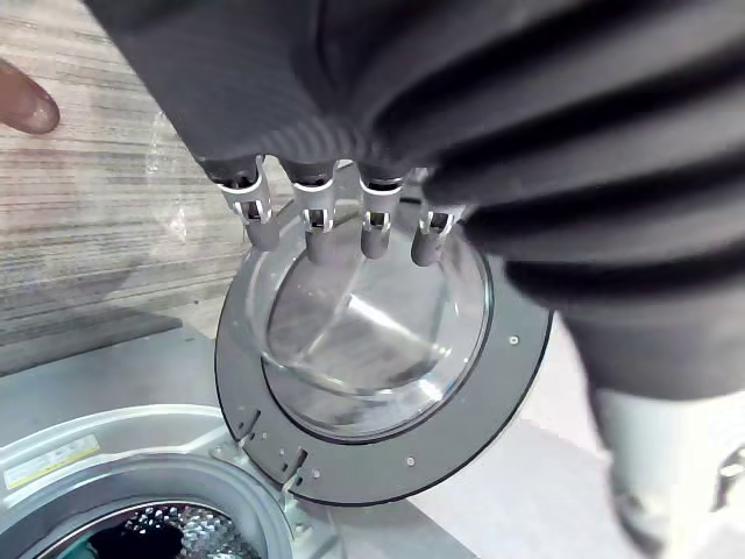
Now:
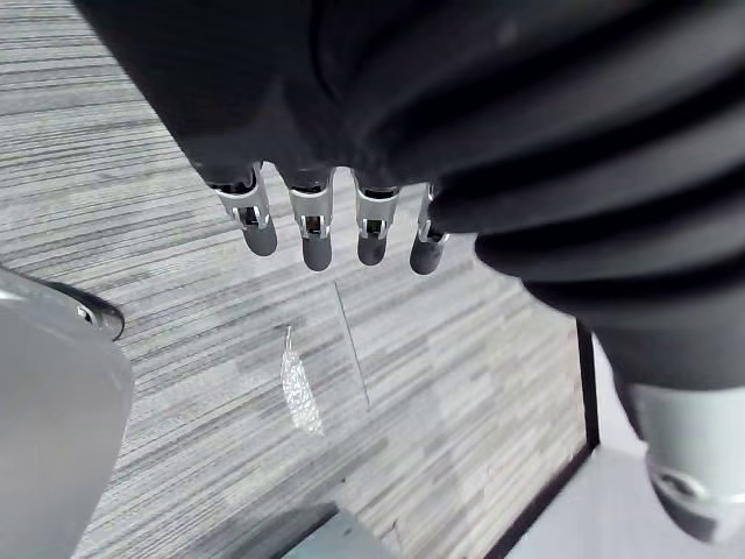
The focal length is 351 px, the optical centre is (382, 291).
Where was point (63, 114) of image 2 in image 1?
out of view
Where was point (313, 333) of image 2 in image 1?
hidden
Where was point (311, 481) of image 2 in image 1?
[158, 286]
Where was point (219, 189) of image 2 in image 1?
on the gripper
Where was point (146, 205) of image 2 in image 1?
out of view
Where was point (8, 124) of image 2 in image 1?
out of view
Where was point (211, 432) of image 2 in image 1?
[40, 171]
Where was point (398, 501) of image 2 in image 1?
hidden
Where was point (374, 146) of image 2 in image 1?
on the gripper
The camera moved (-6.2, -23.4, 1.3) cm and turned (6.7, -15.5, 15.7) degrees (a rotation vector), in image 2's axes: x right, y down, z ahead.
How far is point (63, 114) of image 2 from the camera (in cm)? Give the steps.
In image 1: out of view, so can't triangulate
Depth by eye ~ 47.5 cm
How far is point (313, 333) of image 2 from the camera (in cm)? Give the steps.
In image 1: hidden, so can't triangulate
Depth by eye ~ 71.0 cm
